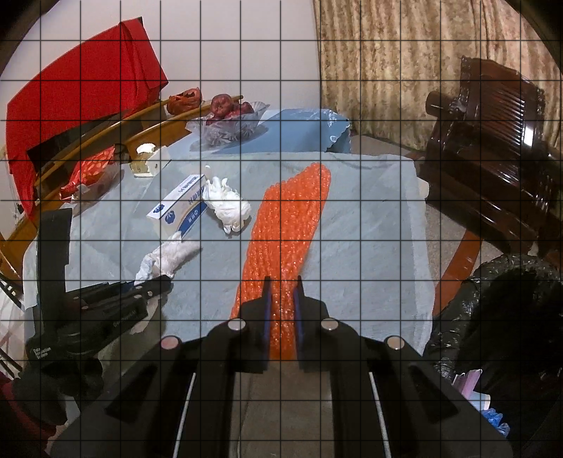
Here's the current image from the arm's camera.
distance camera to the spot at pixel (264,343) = 70mm.
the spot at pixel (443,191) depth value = 893mm.
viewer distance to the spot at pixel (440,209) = 982mm.
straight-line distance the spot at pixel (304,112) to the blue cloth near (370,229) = 752mm.
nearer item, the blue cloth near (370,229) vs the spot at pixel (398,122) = The blue cloth near (370,229).
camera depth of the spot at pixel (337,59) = 1655mm.
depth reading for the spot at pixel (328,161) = 361mm.
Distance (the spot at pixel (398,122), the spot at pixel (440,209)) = 1097mm.
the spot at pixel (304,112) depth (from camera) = 805mm.
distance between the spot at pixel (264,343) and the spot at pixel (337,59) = 2474mm.
